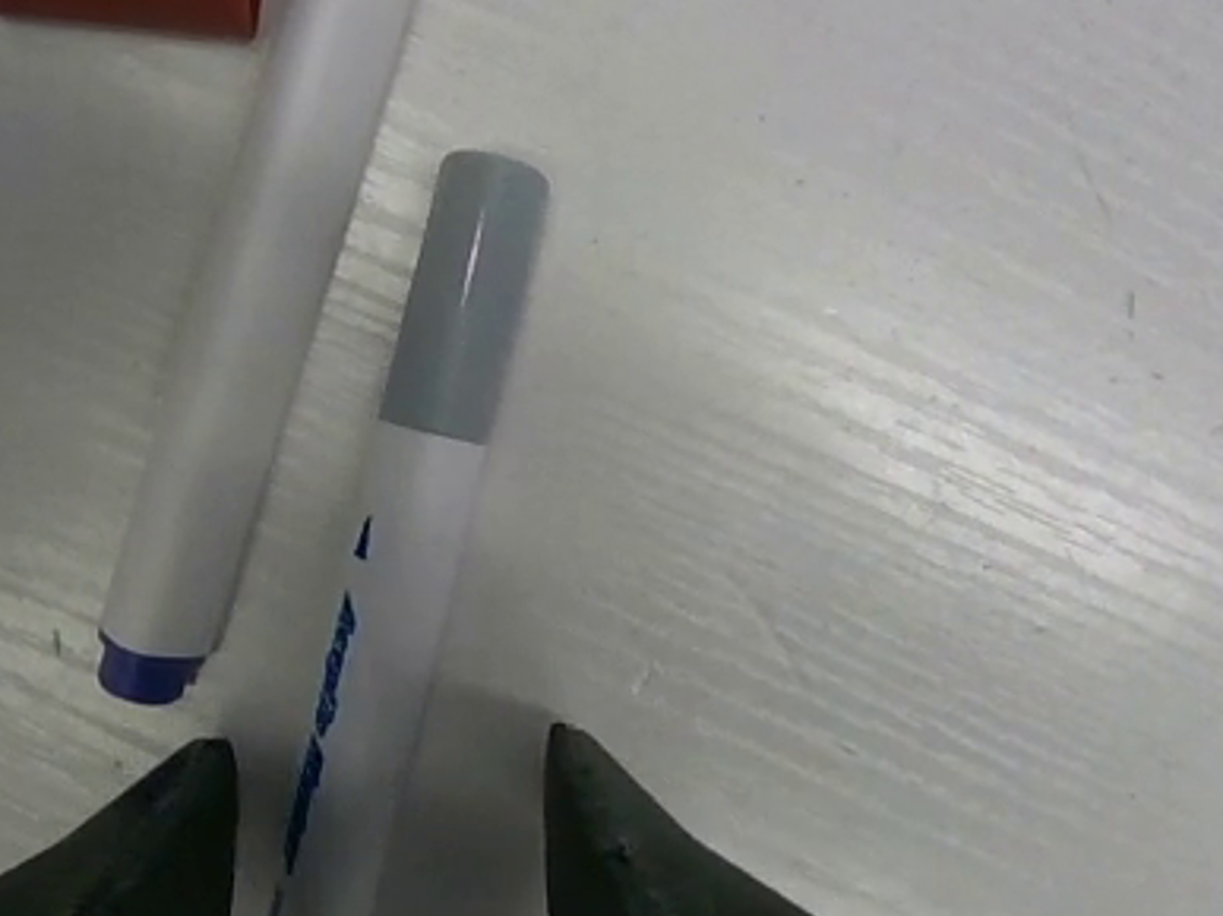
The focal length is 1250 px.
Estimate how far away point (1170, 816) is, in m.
0.149
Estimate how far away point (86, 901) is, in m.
0.095
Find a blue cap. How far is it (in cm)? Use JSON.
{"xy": [134, 677], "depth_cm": 14.2}
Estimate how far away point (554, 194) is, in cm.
13.9
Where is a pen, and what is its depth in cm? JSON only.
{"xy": [431, 440], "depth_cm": 14.2}
